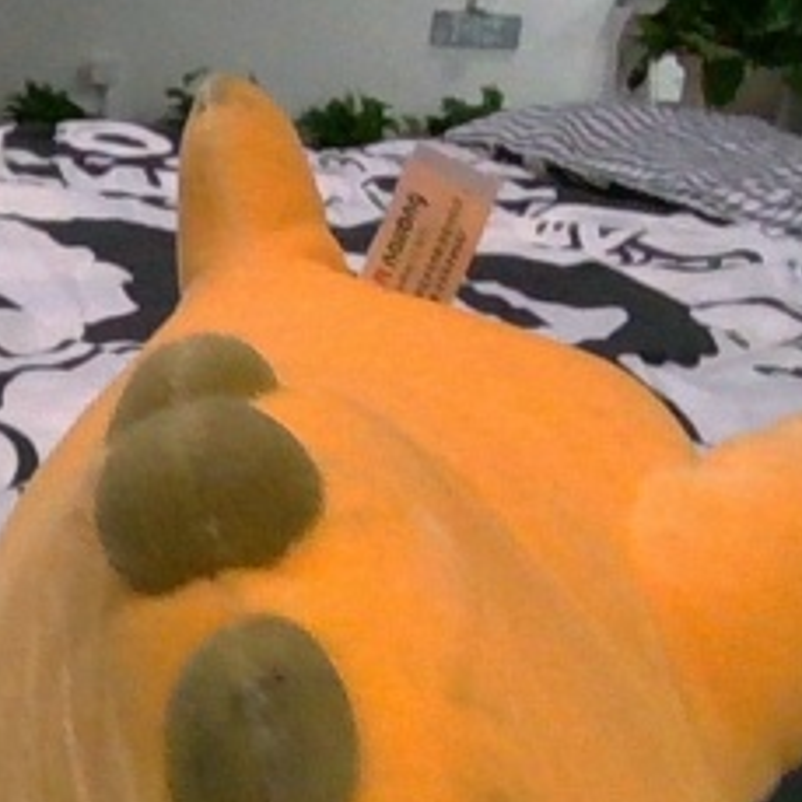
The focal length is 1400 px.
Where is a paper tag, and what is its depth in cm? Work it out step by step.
Pixel: (429, 229)
Edges: (391, 207), (478, 243)
Span in the image = sqrt((478 - 391)**2 + (243 - 207)**2) = 94 px
Real span ~ 2.1 cm
Distance = focal length * real span / span in the image = 1400 * 2.1 / 94 = 31.3 cm
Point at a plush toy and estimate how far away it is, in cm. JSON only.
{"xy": [499, 562], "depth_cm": 14.7}
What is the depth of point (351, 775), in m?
0.11
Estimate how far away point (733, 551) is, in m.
0.20
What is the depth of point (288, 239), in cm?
28.2
